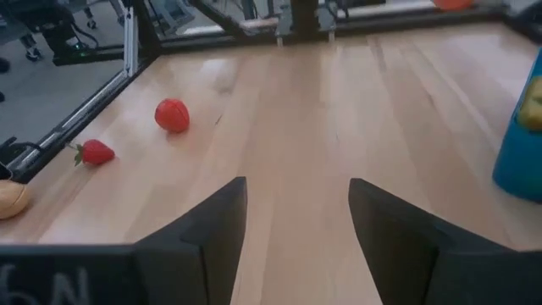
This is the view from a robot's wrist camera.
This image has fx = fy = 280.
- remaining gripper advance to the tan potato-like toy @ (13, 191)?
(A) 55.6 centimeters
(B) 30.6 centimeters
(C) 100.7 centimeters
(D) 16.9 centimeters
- (D)
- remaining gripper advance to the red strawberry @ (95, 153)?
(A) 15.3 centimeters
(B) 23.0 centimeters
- (B)
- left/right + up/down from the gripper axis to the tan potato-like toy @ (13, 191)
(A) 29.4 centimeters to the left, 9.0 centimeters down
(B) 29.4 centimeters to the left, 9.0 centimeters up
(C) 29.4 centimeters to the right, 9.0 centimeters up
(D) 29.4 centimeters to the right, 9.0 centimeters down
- (A)
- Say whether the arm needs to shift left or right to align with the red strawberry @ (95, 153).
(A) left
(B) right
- (A)
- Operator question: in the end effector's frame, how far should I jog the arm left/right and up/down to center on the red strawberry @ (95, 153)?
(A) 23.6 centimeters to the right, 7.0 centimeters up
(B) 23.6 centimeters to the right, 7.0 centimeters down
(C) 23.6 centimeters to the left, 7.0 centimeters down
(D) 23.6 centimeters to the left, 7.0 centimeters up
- (C)
